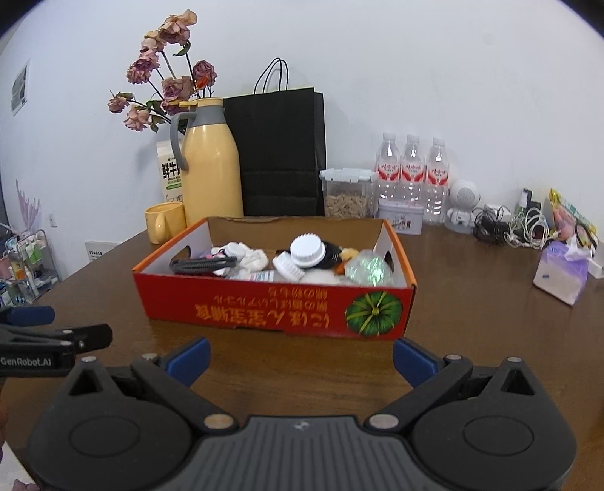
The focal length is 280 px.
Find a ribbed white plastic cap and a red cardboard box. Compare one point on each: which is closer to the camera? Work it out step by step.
Ribbed white plastic cap: at (307, 249), depth ≈ 32.6 cm
Red cardboard box: at (363, 312), depth ≈ 28.2 cm
Compare the depths: 28.2 < 32.6
Closer to the camera: red cardboard box
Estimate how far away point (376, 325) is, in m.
0.288
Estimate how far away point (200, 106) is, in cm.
49.8
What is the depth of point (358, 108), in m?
0.626
